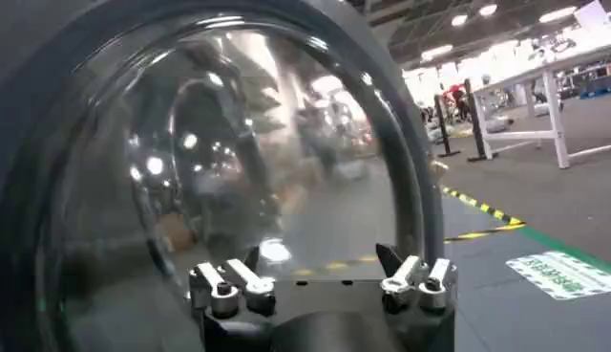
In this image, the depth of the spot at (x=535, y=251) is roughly 1.222 meters.
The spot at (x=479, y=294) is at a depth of 1.041 meters.
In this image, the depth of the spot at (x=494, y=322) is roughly 0.879 meters.
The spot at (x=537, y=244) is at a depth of 1.280 meters.
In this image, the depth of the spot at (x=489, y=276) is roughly 1.133 meters.
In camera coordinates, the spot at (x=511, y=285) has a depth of 1.036 meters.
